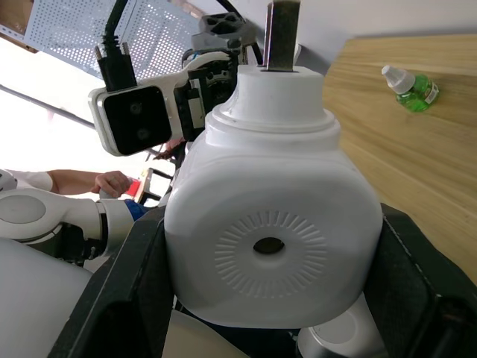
Operator: How wide must the gripper open to fit around the heater located at <270, 238> (cm)?
Robot: 5.1 centimeters.
Operator: How far does the heater located at <270, 238> lie from the point of view of this shot (cm)?
Robot: 7.8 centimeters.
Operator: What's the distance between the table located at <417, 164> and the heater located at <270, 238> (cm)?
Robot: 37.4 centimeters.
